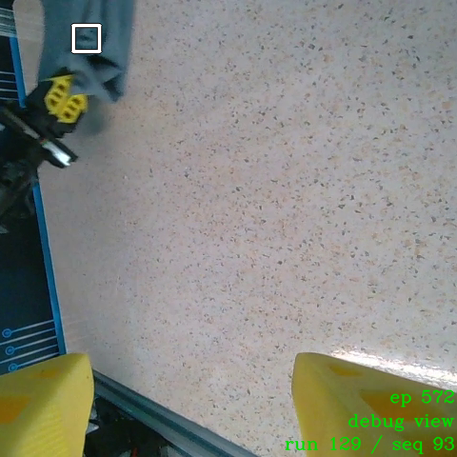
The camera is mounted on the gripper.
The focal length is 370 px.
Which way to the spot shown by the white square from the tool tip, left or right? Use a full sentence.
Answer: To reach the spot shown by the white square, the hand has to go left.
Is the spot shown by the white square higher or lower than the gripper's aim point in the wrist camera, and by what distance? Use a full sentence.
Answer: Seen from the wrist camera, the spot shown by the white square sits off the gripper axis vertically, at 8.4 centimeters up.
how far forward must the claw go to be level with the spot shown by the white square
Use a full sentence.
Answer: The spot shown by the white square lies ahead of the gripper tips, along the gripper axis, by 40.4 centimeters.
